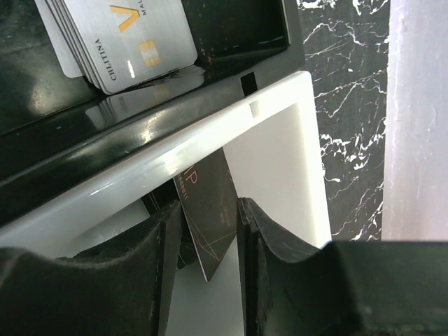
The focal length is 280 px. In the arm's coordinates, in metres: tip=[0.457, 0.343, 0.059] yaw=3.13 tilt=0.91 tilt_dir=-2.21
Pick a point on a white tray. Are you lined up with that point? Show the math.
White tray: at (308, 140)
Where the gripper would land if it went straight down: (198, 197)
Offset right in the picture ≈ 0.024 m
Offset up in the picture ≈ 0.035 m
Picture right, in the arm's axes = (cos(yaw), sin(yaw)) = (cos(3.13), sin(3.13)) = (-1.000, 0.012)
Picture up, in the arm's axes = (-sin(yaw), cos(yaw)) = (-0.012, -1.000)
Move = offset right · picture right + offset up · picture up = 0.024 · (-1.000, 0.012) + 0.035 · (-0.012, -1.000) = (-0.024, -0.035) m
Goal = tip + move = (0.457, 0.343) + (-0.024, -0.035) = (0.433, 0.308) m
Length of the move = √((-0.024)² + (-0.035)²) = 0.042 m
Lined up (within 0.02 m)? 0.042 ≥ 0.02, so no
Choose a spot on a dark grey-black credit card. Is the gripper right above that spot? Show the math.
Dark grey-black credit card: at (211, 203)
Where the gripper would land if it went straight down: (198, 197)
Offset right in the picture ≈ 0.011 m
Offset up in the picture ≈ -0.006 m
Picture right, in the arm's axes = (cos(yaw), sin(yaw)) = (cos(3.13), sin(3.13)) = (-1.000, 0.012)
Picture up, in the arm's axes = (-sin(yaw), cos(yaw)) = (-0.012, -1.000)
Move = offset right · picture right + offset up · picture up = 0.011 · (-1.000, 0.012) + (-0.006) · (-0.012, -1.000) = (-0.011, 0.006) m
Goal = tip + move = (0.457, 0.343) + (-0.011, 0.006) = (0.446, 0.349) m
Length of the move = √((-0.011)² + 0.006²) = 0.013 m
Lined up (within 0.02 m)? 0.013 < 0.02, so yes
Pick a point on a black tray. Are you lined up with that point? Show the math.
Black tray: at (266, 42)
Where the gripper would land if it went straight down: (198, 197)
Offset right in the picture ≈ 0.005 m
Offset up in the picture ≈ 0.076 m
Picture right, in the arm's axes = (cos(yaw), sin(yaw)) = (cos(3.13), sin(3.13)) = (-1.000, 0.012)
Picture up, in the arm's axes = (-sin(yaw), cos(yaw)) = (-0.012, -1.000)
Move = offset right · picture right + offset up · picture up = 0.005 · (-1.000, 0.012) + 0.076 · (-0.012, -1.000) = (-0.006, -0.076) m
Goal = tip + move = (0.457, 0.343) + (-0.006, -0.076) = (0.451, 0.267) m
Length of the move = √((-0.006)² + (-0.076)²) = 0.076 m
Lined up (within 0.02 m)? 0.076 ≥ 0.02, so no
